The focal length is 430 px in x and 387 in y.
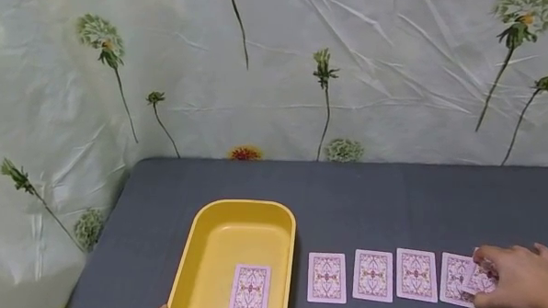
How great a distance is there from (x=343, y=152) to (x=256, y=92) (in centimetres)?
21.8

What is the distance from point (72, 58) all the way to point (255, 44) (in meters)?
0.290

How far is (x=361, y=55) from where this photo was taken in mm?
648

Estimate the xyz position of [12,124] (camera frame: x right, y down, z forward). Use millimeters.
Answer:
(-368, -47, 598)

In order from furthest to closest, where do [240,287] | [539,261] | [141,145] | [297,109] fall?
[141,145] > [297,109] > [240,287] > [539,261]

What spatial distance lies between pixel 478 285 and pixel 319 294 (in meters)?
0.222

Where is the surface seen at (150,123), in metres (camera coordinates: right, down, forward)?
(-0.233, -0.064, 0.806)

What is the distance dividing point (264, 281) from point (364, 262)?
159mm

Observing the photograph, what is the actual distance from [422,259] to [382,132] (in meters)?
0.247

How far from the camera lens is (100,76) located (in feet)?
2.371

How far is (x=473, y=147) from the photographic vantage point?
0.766 meters

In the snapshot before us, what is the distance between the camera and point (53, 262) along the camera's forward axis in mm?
634

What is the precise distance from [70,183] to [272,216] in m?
0.351

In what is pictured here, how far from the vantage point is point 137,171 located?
88.3 centimetres

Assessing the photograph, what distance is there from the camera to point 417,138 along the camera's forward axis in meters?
0.772

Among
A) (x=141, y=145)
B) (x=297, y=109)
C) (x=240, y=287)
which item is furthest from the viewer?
(x=141, y=145)

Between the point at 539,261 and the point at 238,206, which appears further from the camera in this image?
the point at 238,206

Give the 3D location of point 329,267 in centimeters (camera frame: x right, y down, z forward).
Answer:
(8.6, 19.5, 67.9)

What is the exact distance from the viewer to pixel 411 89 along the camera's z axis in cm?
69.0

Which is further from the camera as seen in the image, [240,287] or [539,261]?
[240,287]

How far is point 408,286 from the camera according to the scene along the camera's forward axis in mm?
649

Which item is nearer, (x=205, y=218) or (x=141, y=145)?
(x=205, y=218)

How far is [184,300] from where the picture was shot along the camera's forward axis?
0.635 m
